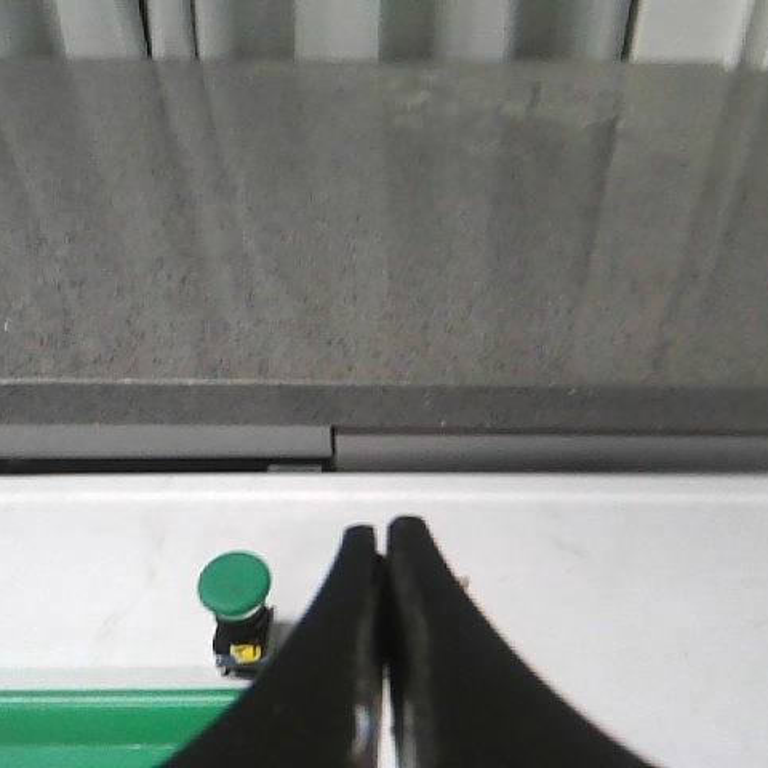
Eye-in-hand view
Q: Where would you grab the green button near column 234, row 583, its right or left side, to pull it in toward the middle of the image?
A: right
Q: Splitting the image down the middle, would the left piece hold less or more of the green button near column 234, row 583 than the right piece?
A: more
